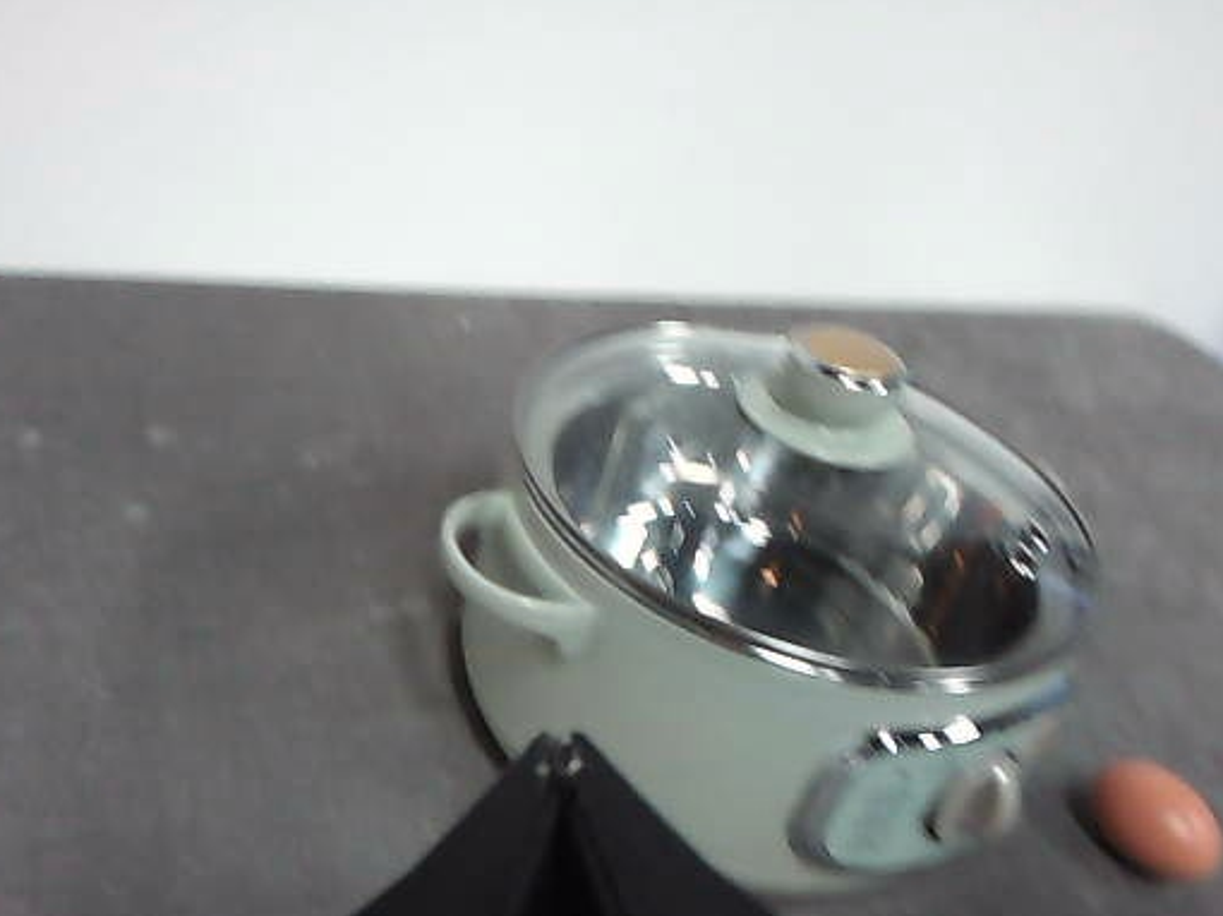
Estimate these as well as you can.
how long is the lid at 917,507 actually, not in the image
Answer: 9.2 inches.
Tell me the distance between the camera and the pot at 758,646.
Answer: 13.6 inches.
